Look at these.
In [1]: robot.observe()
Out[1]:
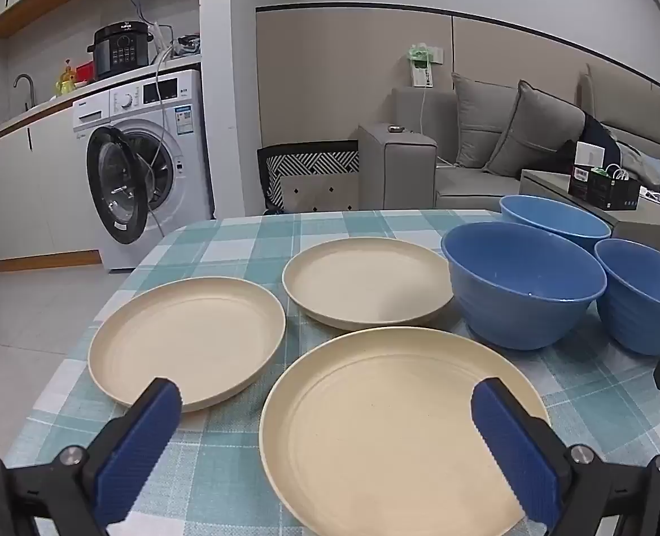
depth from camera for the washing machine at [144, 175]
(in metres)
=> 1.05
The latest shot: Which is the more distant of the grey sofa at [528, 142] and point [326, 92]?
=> point [326, 92]
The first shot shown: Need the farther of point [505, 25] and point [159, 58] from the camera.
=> point [505, 25]
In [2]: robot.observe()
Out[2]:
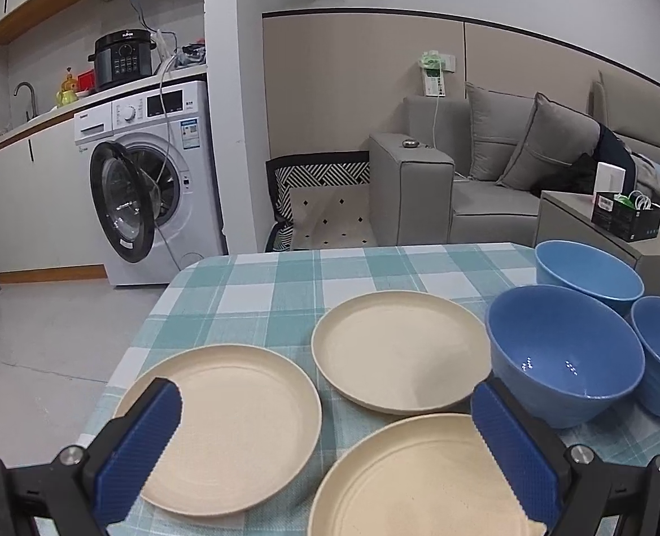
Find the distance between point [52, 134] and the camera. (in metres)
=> 1.17
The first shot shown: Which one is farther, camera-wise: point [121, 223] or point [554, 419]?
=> point [121, 223]
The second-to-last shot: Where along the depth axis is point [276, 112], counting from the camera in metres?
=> 1.71
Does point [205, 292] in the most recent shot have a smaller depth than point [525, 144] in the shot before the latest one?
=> yep
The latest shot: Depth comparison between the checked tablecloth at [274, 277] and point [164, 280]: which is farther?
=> point [164, 280]
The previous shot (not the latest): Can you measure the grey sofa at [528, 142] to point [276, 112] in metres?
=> 1.26
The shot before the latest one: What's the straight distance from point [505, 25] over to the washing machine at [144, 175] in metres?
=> 2.01
